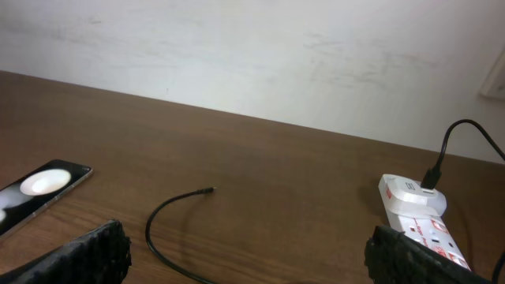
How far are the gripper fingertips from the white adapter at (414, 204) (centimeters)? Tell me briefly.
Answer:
31.6 cm from the fingertips.
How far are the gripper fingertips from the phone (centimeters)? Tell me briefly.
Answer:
36.6 cm from the fingertips.
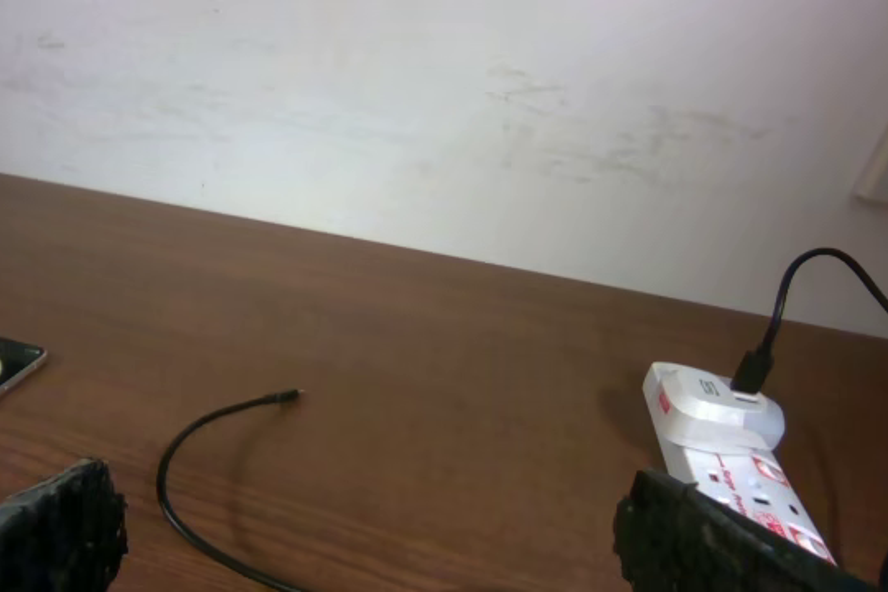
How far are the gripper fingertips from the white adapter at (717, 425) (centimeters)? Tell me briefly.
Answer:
31.6 cm from the fingertips.
